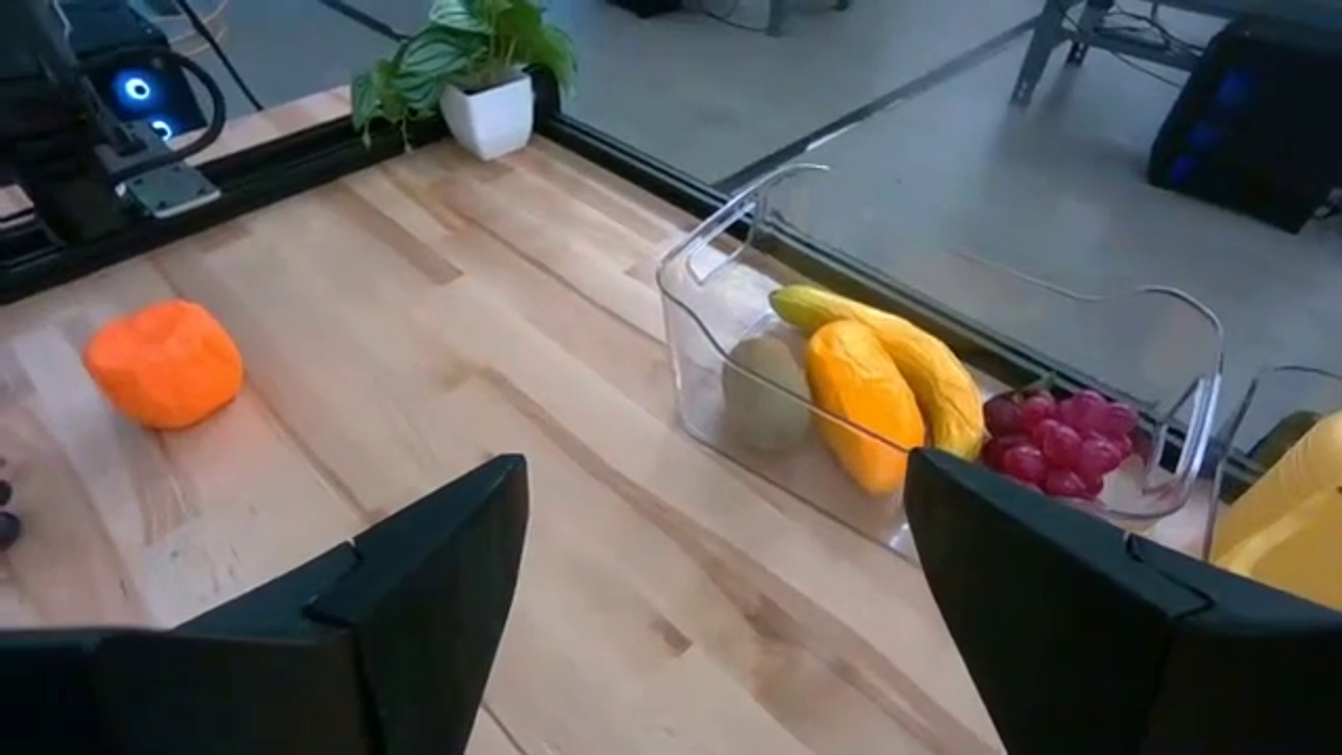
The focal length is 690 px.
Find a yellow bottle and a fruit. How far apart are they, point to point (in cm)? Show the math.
Yellow bottle: pixel (1280, 531), depth ~ 24.5 cm
Fruit: pixel (864, 395), depth ~ 37.2 cm
Gap in the image plane ~ 12.4 cm
Depth gap = 37.2 - 24.5 = 12.7 cm
Straight-line distance = sqrt(gap in the image plane**2 + depth gap**2) = sqrt(12.4**2 + 12.7**2) = 17.7 cm
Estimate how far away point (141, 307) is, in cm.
49.1
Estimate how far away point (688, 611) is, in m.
0.336
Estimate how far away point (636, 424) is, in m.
0.420
